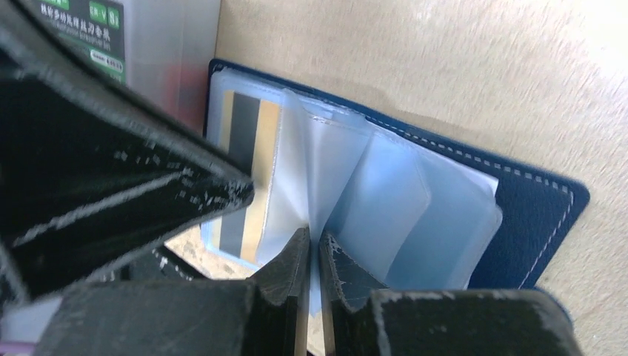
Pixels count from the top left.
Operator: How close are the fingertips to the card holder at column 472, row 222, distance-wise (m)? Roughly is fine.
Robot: 0.07
